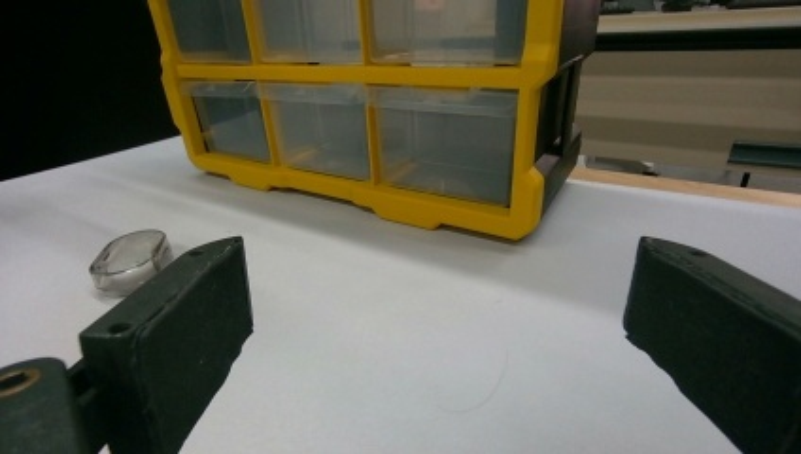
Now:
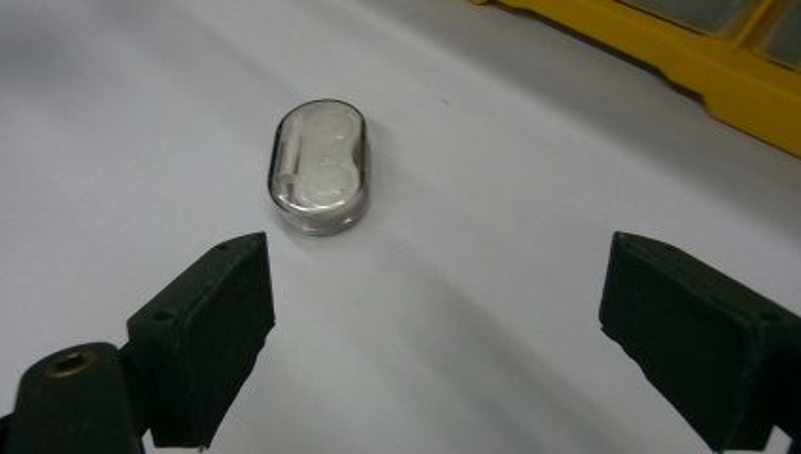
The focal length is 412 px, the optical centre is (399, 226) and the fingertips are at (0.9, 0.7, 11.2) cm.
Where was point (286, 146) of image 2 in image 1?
[109, 252]
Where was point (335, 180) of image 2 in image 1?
[136, 260]
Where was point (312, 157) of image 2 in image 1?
[125, 255]
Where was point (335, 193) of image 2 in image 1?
[134, 266]
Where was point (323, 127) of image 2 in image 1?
[138, 241]
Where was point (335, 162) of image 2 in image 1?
[139, 255]
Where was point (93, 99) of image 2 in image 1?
out of view
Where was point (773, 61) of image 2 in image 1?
[393, 186]
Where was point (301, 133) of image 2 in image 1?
[122, 245]
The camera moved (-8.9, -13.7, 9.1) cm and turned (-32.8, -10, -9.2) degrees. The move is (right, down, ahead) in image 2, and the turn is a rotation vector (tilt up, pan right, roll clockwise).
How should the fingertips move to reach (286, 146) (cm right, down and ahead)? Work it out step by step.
In image 1: (109, 252)
Lens distortion: small
Corrected for the turn = (109, 252) rotated by (32.8, 10, 9.2) degrees = (188, -40)
Parallax in y = -40 - 146 = -186 px
Pixels from centre = -40 - 226 = -266 px
Depth = (focal length * move down - pixels from centre * move ahead) / parallax = (412 * (-13.7) - (-266) * 9.1) / (-186) = (-5644.4 - (-2420.6)) / (-186) = -3223.8 / (-186) = 17.3 cm
Right of the camera = (x - centre x) * depth / focal length = (286 - 399) * 17.3 / 412 = -4.7 cm
Down from the camera = (y - centre y) * depth / focal length = (146 - 226) * 17.3 / 412 = -3.4 cm
From the fingertips = (right, down, depth) - fingertips = (-4.7, -3.4, 17.3) - (0.9, 0.7, 11.2) = (-5.6, -4.1, 6.1) cm
Between the fingers? no
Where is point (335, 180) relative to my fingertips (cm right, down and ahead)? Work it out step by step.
In image 1: (136, 260)
Lens distortion: small
Corrected for the turn = (136, 260) rotated by (32.8, 10, 9.2) degrees = (216, -27)
Parallax in y = -27 - 180 = -207 px
Pixels from centre = -27 - 226 = -253 px
Depth = (focal length * move down - pixels from centre * move ahead) / parallax = (412 * (-13.7) - (-253) * 9.1) / (-207) = (-5644.4 - (-2302.3)) / (-207) = -3342.1 / (-207) = 16.1 cm
Right of the camera = (x - centre x) * depth / focal length = (335 - 399) * 16.1 / 412 = -2.5 cm
Down from the camera = (y - centre y) * depth / focal length = (180 - 226) * 16.1 / 412 = -1.8 cm
From the fingertips = (right, down, depth) - fingertips = (-2.5, -1.8, 16.1) - (0.9, 0.7, 11.2) = (-3.4, -2.5, 4.9) cm
Between the fingers? no
